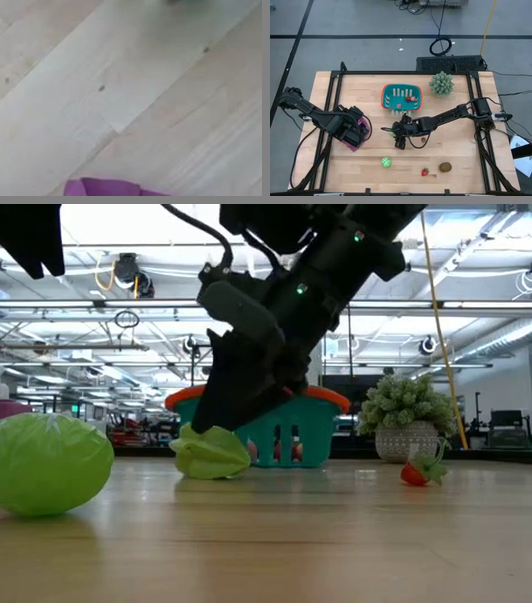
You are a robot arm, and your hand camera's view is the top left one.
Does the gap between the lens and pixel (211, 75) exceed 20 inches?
nope
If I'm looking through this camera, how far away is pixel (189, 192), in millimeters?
Close to 295 millimeters.
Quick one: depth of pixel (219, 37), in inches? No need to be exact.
Estimated at 13 inches.
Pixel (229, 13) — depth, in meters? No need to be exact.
0.33 meters.
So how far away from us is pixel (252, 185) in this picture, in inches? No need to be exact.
Pixel (252, 185) sits about 11 inches away.
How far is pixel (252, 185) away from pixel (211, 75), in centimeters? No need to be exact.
Somewhere around 9 centimeters.
